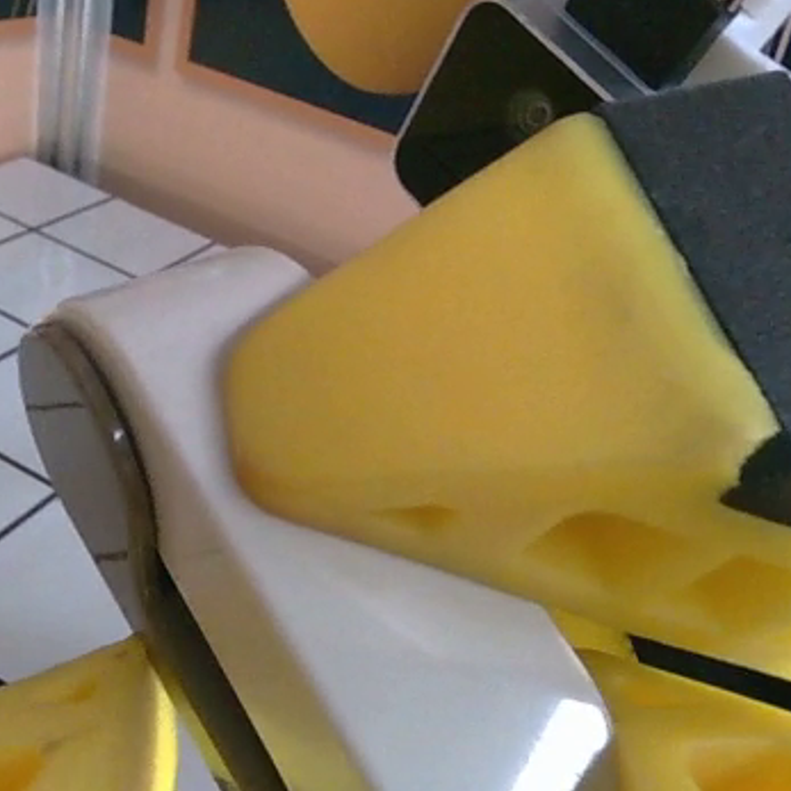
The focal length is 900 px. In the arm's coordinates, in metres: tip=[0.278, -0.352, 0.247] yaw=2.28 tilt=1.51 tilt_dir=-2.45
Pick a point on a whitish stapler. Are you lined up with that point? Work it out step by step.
Whitish stapler: pixel (302, 568)
Where the gripper would land if it went straight down: (355, 695)
Offset right in the image ≈ -0.010 m
Offset up in the image ≈ -0.012 m (measured in the arm's xy plane; from this camera angle, the point appears above the landing spot)
Image right, in the arm's axes = (cos(yaw), sin(yaw)) = (cos(2.28), sin(2.28)) = (-0.651, 0.759)
Image up, in the arm's axes = (-sin(yaw), cos(yaw)) = (-0.759, -0.651)
Move = offset right * image right + offset up * image up = -0.010 * (-0.651, 0.759) + (-0.012) * (-0.759, -0.651) = (0.016, 0.000) m
Goal = tip + move = (0.278, -0.352) + (0.016, 0.000) = (0.294, -0.352) m
Distance to move = sqrt(0.016^2 + 0.000^2) = 0.016 m
Lined up (within 0.02 m)? 0.016 < 0.02, so yes
